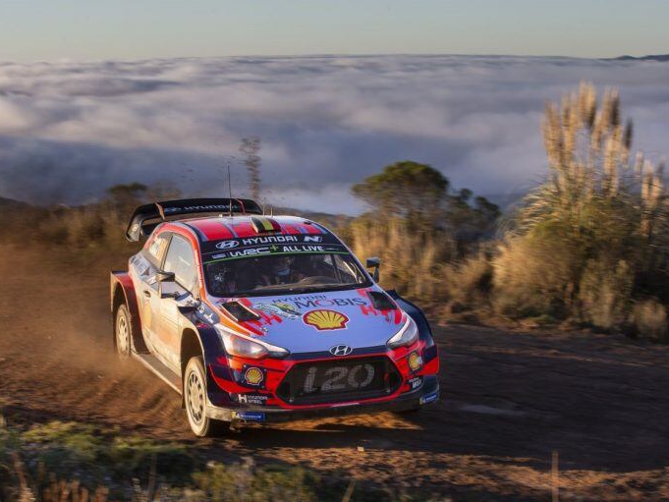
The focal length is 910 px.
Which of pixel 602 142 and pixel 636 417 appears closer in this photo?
pixel 636 417

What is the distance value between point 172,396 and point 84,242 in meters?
11.1

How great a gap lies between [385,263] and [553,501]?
33.5ft

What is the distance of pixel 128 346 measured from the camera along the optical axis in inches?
396

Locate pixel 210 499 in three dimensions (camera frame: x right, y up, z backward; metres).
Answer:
(-0.78, -1.56, -5.72)

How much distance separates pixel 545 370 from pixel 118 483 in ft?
18.8

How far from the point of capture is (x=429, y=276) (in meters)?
15.3

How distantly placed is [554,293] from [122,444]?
8938 millimetres

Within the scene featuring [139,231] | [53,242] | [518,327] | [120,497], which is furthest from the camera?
[53,242]

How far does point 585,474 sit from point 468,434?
1.23 m

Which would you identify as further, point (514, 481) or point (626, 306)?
point (626, 306)

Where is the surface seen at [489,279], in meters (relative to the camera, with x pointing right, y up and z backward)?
(2.61, -0.48, -15.39)

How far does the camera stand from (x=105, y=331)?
12367 mm

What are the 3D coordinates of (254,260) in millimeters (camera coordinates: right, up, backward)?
(-742, -92, -8524)

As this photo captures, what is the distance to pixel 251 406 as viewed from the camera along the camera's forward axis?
23.7 feet

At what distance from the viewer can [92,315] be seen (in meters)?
13.4

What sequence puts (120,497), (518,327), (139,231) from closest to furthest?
(120,497) < (139,231) < (518,327)

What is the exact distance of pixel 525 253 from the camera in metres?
14.6

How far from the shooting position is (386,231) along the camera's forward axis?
17.5 metres

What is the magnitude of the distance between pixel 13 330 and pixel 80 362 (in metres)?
2.28

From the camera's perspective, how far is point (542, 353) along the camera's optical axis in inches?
446

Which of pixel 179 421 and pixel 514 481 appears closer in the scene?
pixel 514 481

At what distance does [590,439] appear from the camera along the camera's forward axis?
7.82 metres
